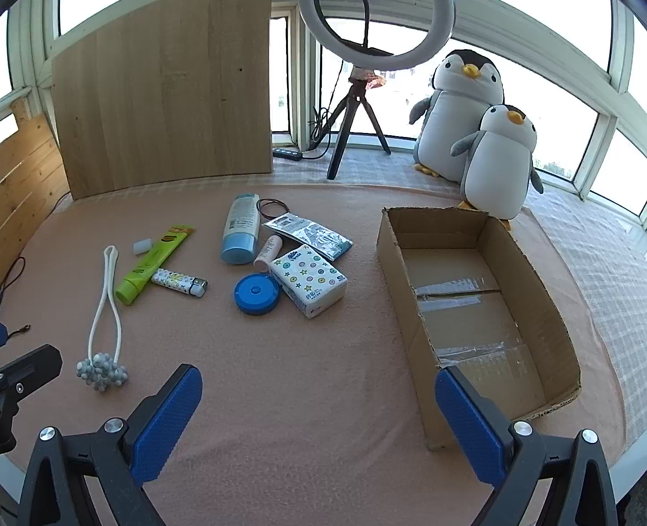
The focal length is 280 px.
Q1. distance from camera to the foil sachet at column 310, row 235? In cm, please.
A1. I'd say 35.3 centimeters.

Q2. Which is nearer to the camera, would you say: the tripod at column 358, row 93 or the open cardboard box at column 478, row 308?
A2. The open cardboard box is nearer.

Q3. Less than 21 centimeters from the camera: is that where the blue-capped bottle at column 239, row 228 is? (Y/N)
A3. N

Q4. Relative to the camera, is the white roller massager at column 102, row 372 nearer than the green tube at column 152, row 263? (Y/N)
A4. Y

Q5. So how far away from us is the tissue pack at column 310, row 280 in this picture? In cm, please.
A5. It's roughly 28.6 centimeters from the lens.

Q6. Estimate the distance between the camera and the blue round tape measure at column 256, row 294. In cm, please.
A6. Somewhere near 28.9 centimeters.

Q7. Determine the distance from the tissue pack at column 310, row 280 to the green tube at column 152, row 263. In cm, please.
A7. Approximately 21.3 centimeters.

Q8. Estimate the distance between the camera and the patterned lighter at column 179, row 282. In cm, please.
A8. Depth: 30.3 centimeters.

